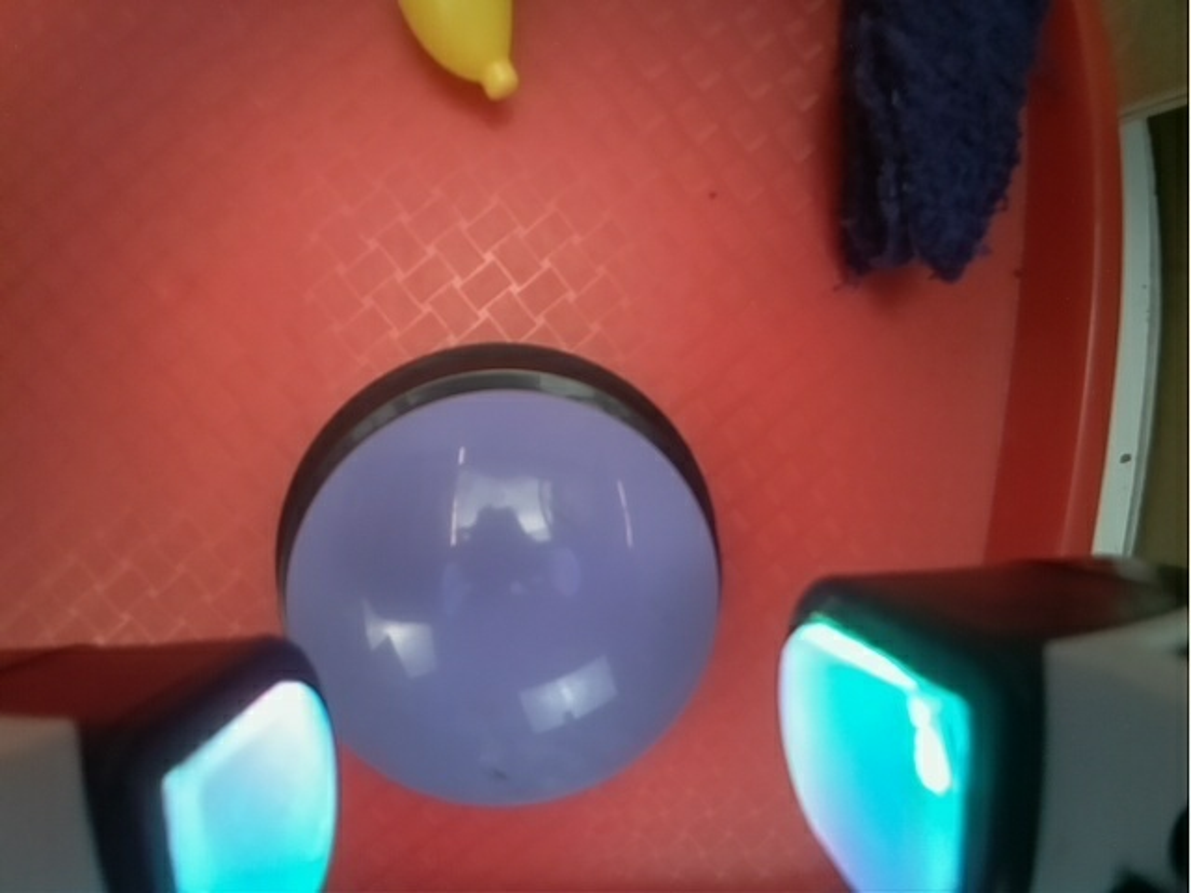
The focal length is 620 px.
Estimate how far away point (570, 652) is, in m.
0.10
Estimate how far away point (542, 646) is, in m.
0.10
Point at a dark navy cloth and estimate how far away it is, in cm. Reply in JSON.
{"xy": [936, 69], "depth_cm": 11.4}
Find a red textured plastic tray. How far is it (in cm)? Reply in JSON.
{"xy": [263, 209], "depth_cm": 11.6}
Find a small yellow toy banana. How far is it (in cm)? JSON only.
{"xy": [466, 36], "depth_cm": 10.4}
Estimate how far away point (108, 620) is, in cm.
12.1
